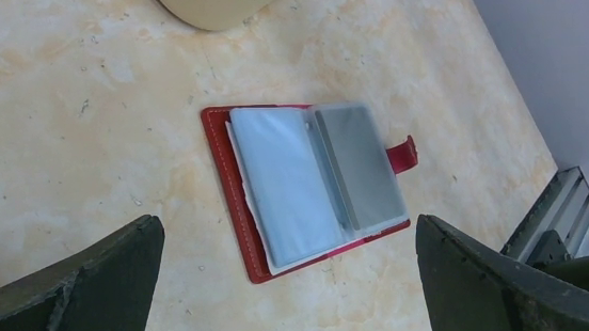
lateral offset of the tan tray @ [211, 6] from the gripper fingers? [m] left: 0.043 m
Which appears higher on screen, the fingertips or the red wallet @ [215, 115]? the red wallet @ [215, 115]
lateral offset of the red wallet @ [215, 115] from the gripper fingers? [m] left: 0.042 m
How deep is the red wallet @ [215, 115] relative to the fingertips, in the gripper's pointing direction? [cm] roughly 11.4 cm
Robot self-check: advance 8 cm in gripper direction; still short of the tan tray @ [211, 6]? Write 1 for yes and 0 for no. 1
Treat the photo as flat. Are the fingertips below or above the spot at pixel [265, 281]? above
